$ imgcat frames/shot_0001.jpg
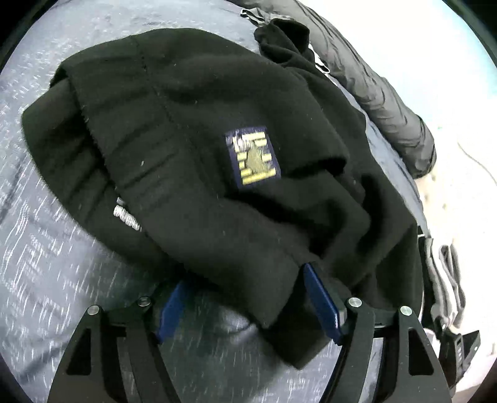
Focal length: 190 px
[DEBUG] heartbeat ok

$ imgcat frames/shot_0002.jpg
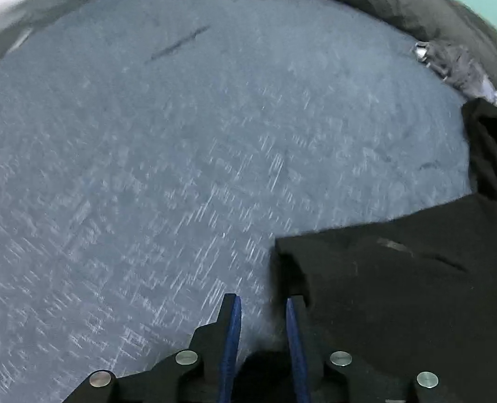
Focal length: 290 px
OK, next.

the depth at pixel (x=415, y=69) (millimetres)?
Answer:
549 millimetres.
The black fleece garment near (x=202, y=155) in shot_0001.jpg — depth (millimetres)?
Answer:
101 millimetres.
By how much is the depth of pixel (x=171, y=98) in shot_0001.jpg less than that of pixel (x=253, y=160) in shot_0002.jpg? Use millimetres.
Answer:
212 millimetres.
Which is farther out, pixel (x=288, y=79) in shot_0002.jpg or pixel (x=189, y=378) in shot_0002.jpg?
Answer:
Pixel (x=288, y=79) in shot_0002.jpg.
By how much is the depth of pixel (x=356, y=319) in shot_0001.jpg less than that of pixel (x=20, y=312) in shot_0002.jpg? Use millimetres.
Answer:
110 millimetres.
